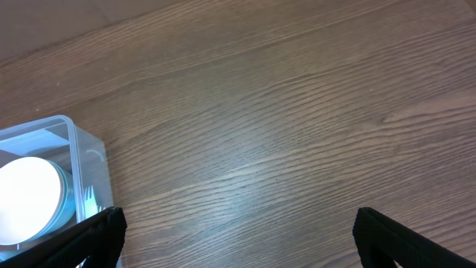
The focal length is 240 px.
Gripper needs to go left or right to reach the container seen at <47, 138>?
Left

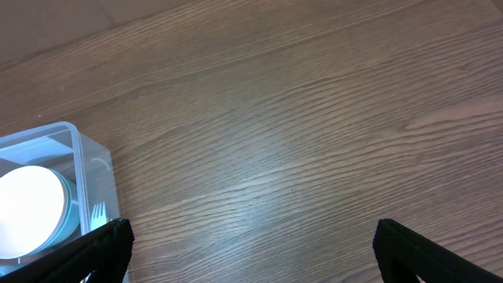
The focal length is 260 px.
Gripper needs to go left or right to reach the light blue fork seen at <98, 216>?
Left

